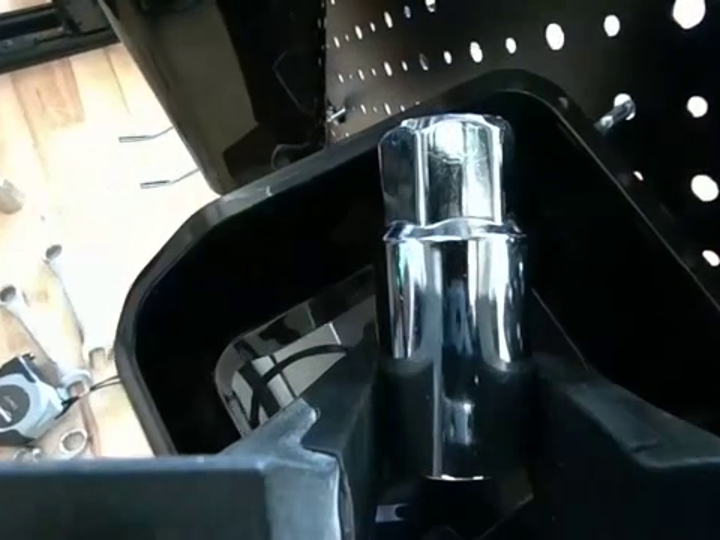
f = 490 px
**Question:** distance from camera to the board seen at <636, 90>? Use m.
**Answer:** 0.099 m

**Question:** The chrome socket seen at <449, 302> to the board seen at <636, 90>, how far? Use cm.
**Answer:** 6.6 cm

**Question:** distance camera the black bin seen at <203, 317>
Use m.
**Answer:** 0.118 m

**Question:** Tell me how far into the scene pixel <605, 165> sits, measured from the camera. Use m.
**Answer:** 0.104 m

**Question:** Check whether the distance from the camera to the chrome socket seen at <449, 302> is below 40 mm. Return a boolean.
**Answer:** False

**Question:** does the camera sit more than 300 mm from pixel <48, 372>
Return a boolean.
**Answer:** True

